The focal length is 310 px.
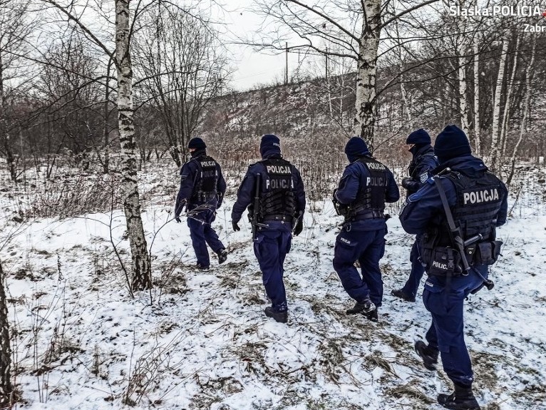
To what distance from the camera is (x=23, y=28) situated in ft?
11.9

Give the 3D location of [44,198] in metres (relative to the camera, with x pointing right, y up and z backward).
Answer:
(-7.06, 0.19, -9.46)

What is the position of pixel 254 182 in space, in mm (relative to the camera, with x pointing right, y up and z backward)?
(-228, 262, -3706)

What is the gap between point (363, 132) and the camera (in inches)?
199

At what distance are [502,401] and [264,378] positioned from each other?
1.95 m

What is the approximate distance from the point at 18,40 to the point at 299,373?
4491mm

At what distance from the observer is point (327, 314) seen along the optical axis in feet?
12.4

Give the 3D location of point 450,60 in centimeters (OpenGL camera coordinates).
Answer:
(825, 667, -1463)

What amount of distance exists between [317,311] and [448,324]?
1.68m

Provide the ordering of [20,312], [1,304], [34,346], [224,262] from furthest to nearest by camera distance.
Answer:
[224,262], [20,312], [34,346], [1,304]

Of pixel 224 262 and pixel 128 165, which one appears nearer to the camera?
pixel 128 165

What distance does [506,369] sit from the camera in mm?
2836

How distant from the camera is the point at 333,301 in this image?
13.6ft

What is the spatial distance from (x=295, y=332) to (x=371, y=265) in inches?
49.6

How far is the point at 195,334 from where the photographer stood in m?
3.35

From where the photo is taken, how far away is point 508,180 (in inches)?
346

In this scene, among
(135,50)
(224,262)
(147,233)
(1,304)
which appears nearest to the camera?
(1,304)

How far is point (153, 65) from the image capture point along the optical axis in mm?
13049

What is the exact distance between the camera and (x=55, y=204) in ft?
29.4

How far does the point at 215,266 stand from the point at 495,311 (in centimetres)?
411

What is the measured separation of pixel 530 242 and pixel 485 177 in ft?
14.2

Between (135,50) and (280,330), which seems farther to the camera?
(135,50)
